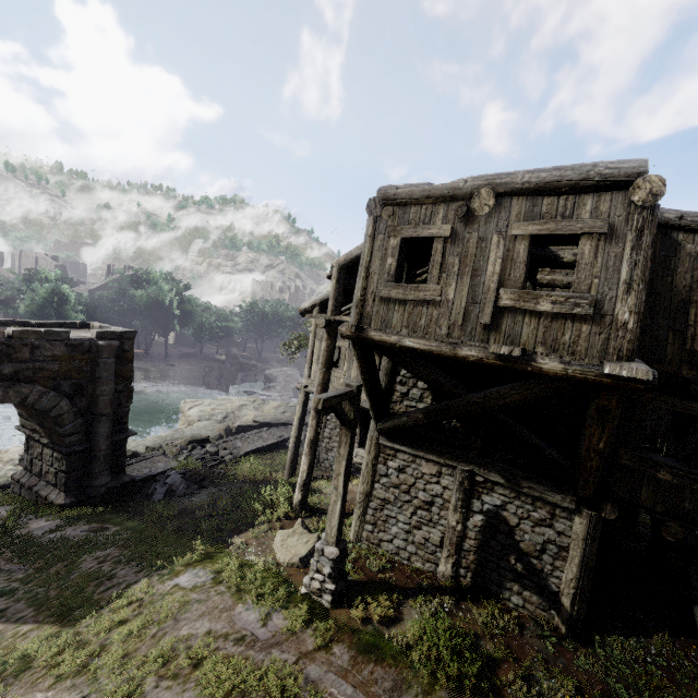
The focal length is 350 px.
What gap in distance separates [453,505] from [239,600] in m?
5.06

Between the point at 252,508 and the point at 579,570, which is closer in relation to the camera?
the point at 579,570

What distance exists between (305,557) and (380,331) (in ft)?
20.0

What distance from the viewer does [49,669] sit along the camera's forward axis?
5.54m

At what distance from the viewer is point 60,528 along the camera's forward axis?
31.8 ft

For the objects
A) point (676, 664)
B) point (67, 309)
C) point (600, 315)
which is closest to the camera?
point (600, 315)

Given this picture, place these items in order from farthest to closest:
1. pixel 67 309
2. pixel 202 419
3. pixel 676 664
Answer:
pixel 67 309 > pixel 202 419 > pixel 676 664

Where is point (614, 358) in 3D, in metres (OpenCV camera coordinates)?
(3.86, 0.13, 5.07)

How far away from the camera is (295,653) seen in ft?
19.7

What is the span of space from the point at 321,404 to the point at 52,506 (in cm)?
1104

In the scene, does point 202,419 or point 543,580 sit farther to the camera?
point 202,419

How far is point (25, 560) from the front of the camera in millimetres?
8164

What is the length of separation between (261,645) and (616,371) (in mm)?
7220

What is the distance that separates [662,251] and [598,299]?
9.55 feet

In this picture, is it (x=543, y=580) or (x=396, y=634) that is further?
(x=543, y=580)

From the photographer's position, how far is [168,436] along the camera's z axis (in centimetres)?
2100

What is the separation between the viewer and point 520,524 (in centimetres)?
763

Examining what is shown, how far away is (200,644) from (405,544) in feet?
16.4

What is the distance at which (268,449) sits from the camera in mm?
19953

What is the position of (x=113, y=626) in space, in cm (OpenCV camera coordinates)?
(-432, 510, 641)

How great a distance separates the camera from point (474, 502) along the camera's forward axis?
8180 mm

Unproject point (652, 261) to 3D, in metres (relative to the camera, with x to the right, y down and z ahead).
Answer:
(5.88, -1.70, 6.76)

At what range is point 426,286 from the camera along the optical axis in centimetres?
666
